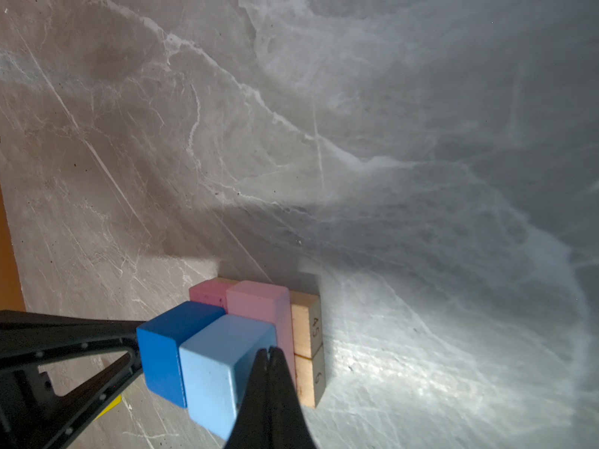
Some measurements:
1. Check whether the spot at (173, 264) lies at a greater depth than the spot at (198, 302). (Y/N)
Y
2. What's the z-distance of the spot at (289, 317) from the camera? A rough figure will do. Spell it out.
twelve centimetres
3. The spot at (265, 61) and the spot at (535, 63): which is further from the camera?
the spot at (265, 61)
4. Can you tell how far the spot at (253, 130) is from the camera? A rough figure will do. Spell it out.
fourteen centimetres
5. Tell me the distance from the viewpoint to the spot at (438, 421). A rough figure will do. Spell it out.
twelve centimetres
